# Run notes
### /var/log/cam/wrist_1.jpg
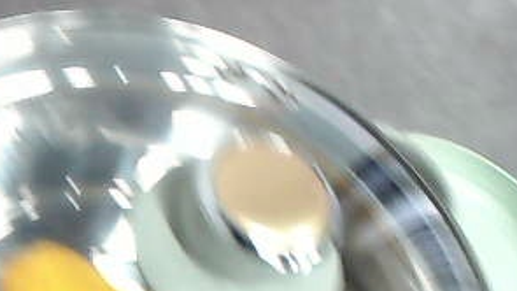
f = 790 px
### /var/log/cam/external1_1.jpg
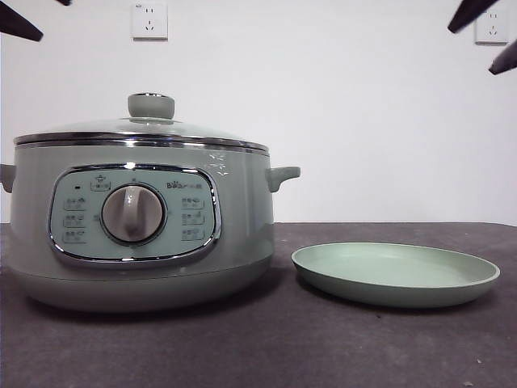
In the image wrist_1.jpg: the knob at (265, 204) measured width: 4.1 centimeters.
